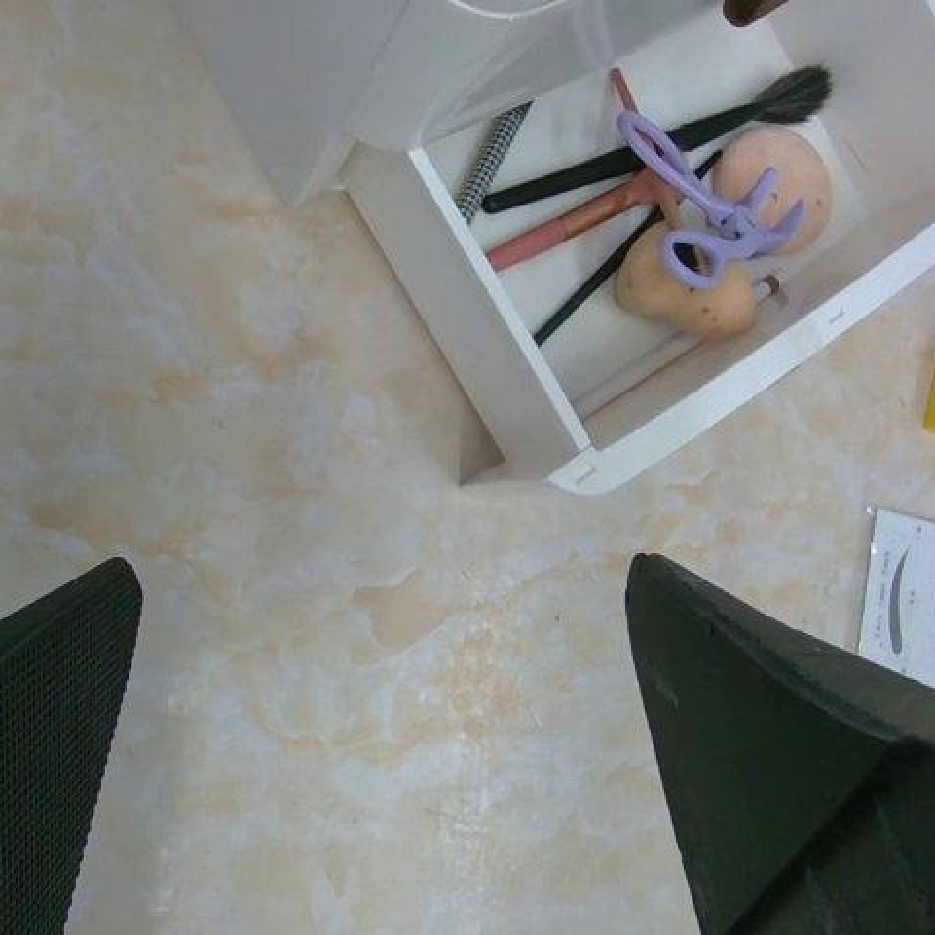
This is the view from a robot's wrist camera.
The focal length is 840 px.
With a forward move of 10 cm, do the fingertips end up short of where they'd be level with the black brush at (789,102)?

yes

To put the black brush at (789,102) where the drawer at (548,400) is, should it go right or left in the photo?

left

If the robot picked up the drawer at (548,400), which way would it have to carry it in the image to reach the black brush at (789,102), down or up?

up

